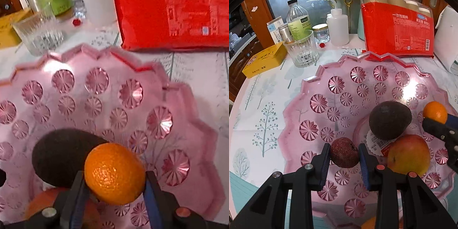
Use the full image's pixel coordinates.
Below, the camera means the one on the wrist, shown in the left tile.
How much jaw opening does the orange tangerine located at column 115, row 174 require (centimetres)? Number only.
4.1
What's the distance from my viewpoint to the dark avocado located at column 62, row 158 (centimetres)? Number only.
15.3
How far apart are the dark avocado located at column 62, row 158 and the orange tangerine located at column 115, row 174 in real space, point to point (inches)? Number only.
2.6
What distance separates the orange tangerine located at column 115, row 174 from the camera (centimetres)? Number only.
10.5
